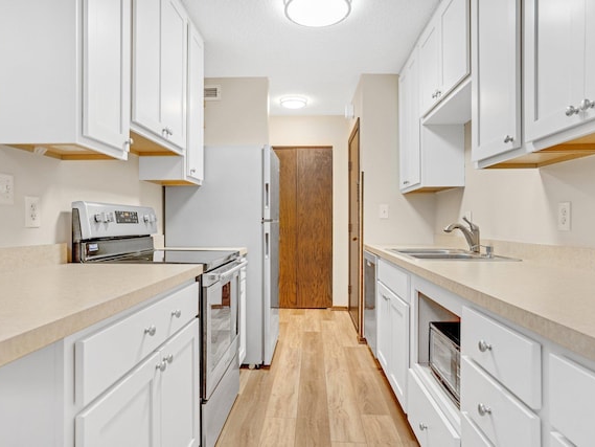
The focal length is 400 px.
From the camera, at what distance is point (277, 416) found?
2.18 meters

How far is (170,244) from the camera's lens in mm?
2889

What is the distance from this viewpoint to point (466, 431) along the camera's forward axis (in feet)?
4.02

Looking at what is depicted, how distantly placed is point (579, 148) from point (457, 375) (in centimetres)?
90

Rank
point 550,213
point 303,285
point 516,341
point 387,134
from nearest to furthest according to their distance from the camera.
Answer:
point 516,341 → point 550,213 → point 387,134 → point 303,285

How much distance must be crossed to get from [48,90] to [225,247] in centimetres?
167

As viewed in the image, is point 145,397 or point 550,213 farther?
point 550,213

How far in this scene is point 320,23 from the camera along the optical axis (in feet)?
7.77

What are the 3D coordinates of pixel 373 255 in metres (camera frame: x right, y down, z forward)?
(0.56, 0.24, 3.00)

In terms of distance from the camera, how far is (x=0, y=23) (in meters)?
1.31

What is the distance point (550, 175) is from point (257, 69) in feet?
7.79

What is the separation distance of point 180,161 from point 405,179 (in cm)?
178

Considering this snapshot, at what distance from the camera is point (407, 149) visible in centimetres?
321

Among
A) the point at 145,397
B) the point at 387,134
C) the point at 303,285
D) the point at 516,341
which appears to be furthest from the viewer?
the point at 303,285

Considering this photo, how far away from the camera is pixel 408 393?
6.48 feet

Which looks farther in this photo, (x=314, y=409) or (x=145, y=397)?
(x=314, y=409)

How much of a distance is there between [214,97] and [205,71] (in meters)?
0.22

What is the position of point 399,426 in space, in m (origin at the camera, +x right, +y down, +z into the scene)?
(0.52, 1.04, 2.08)

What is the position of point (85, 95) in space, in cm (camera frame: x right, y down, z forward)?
(-72, -43, 135)

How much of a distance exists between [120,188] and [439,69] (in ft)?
6.42

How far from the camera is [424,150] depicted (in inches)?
112

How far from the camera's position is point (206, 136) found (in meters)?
3.51
